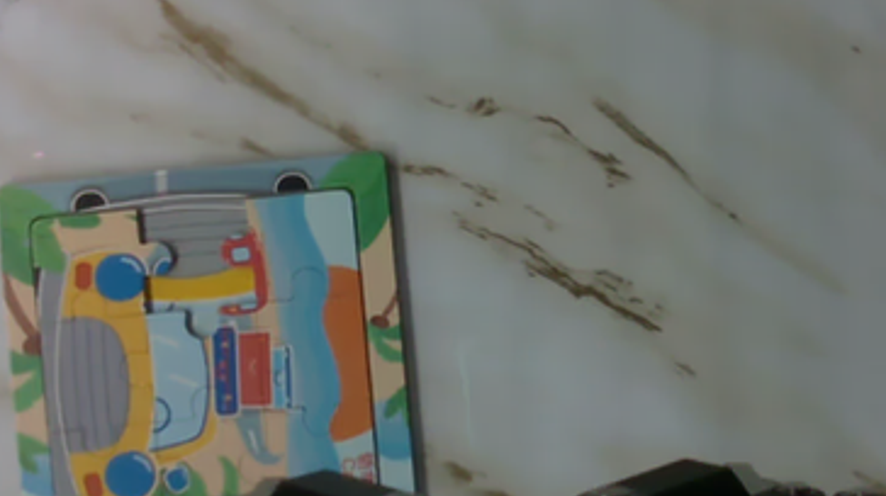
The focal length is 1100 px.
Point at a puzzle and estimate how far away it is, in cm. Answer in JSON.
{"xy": [203, 285], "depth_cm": 41.8}
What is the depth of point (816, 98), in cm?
42.7
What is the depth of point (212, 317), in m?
0.418
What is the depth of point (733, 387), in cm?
42.6
